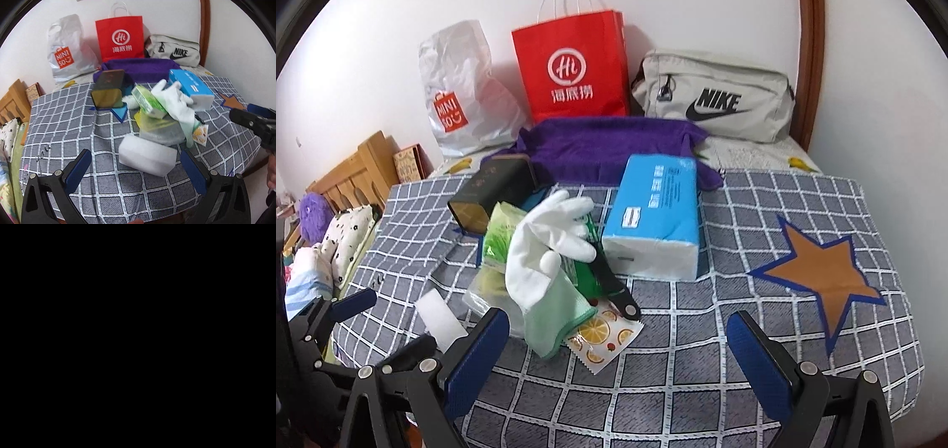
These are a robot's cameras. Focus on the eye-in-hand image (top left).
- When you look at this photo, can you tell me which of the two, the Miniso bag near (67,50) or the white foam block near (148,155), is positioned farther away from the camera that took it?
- The Miniso bag
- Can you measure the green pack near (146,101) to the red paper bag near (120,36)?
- 43.4cm
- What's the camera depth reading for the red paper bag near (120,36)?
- 39.4cm
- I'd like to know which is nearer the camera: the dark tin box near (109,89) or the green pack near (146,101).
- The green pack
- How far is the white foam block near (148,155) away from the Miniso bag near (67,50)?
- 49.5cm
